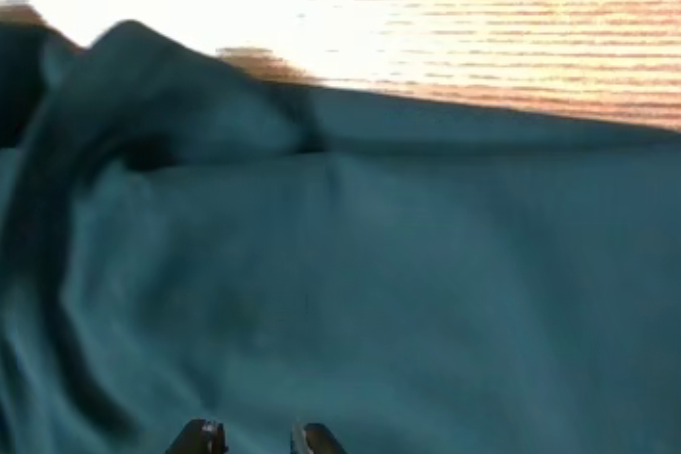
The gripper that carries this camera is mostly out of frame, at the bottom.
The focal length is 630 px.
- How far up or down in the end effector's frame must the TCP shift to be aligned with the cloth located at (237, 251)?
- 3.3 centimeters down
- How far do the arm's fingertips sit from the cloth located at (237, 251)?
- about 13.5 centimeters
